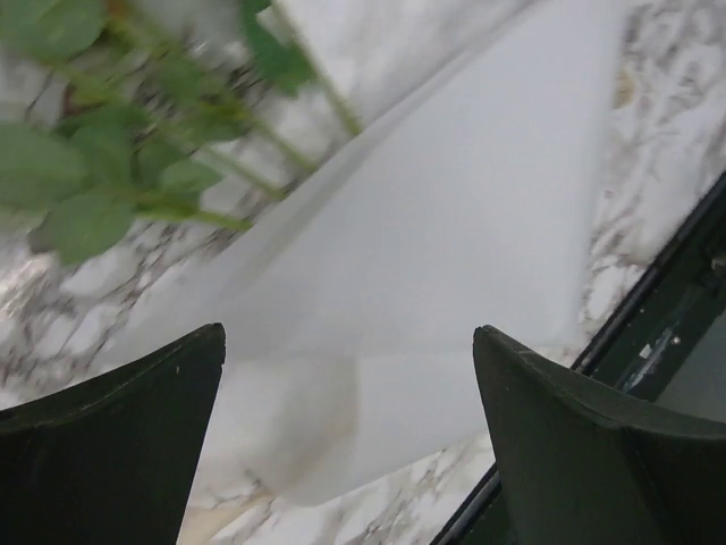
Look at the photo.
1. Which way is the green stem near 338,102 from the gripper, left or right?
left
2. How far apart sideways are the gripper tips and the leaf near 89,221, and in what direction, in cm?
11.7 centimeters left
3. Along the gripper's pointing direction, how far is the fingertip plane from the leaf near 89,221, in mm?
roughly 64 millimeters
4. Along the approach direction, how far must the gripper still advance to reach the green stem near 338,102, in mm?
roughly 177 millimeters
